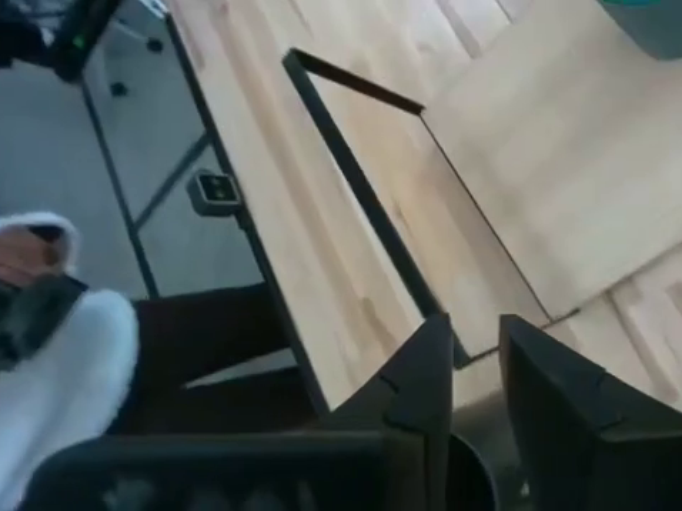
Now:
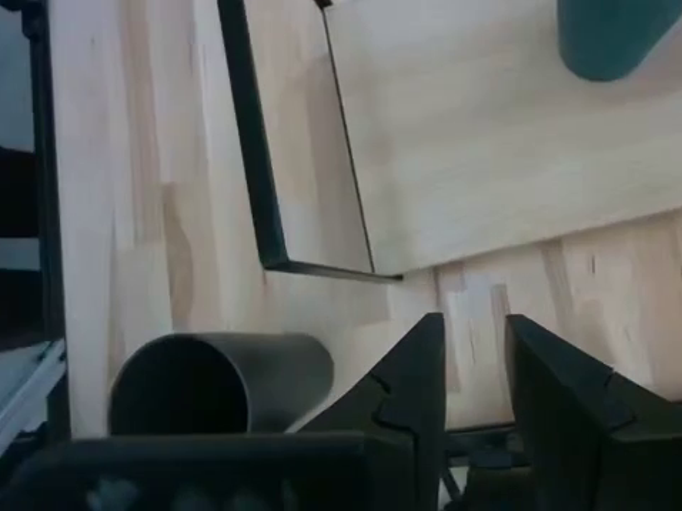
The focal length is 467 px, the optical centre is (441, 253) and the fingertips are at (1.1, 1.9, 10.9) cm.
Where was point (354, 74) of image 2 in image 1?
[465, 155]
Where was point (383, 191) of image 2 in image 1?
[529, 243]
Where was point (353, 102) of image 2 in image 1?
[472, 177]
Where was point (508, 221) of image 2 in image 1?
[657, 226]
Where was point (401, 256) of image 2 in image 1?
[568, 294]
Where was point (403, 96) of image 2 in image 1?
[512, 154]
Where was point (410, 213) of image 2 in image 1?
[561, 253]
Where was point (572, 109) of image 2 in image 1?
[674, 92]
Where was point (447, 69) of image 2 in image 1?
[542, 112]
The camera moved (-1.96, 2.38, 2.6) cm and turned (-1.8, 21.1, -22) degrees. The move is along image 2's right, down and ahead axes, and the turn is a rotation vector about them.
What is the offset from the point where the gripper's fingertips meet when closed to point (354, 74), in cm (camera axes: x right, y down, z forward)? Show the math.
Same point in image 1: (465, 155)
Lens distortion: small
Without the rotation = (465, 155) rotated by (1.8, -21.1, 22) degrees = (333, 119)
Shift in y = 119 − 74 = 45 px
Pixels from centre = 119 − 253 = -134 px
Depth = (focal length × move down − pixels from centre × move ahead) / shift = (467 × 2.38 − (-134) × 2.6) / 45 = (1111.46 − (-348.4)) / 45 = 1459.86 / 45 = 32.4 cm
Right of the camera = (x − centre x) × depth / focal length = (354 − 441) × 32.4 / 467 = -6.0 cm
Down from the camera = (y − centre y) × depth / focal length = (74 − 253) × 32.4 / 467 = -12.4 cm
Offset = (right, down, depth) − fingertips = (-6.0, -12.4, 32.4) − (1.1, 1.9, 10.9) = (-7.1, -14.3, 21.5) cm
Between the fingers? no
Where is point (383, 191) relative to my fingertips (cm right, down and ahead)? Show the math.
Same point in image 1: (529, 243)
Lens distortion: small
Without the rotation = (529, 243) rotated by (1.8, -21.1, 22) degrees = (359, 229)
Shift in y = 229 − 191 = 38 px
Pixels from centre = 229 − 253 = -24 px
Depth = (focal length × move down − pixels from centre × move ahead) / shift = (467 × 2.38 − (-24) × 2.6) / 38 = (1111.46 − (-62.4)) / 38 = 1173.86 / 38 = 30.9 cm
Right of the camera = (x − centre x) × depth / focal length = (383 − 441) × 30.9 / 467 = -3.8 cm
Down from the camera = (y − centre y) × depth / focal length = (191 − 253) × 30.9 / 467 = -4.1 cm
Offset = (right, down, depth) − fingertips = (-3.8, -4.1, 30.9) − (1.1, 1.9, 10.9) = (-4.9, -6.0, 20.0) cm
Between the fingers? no
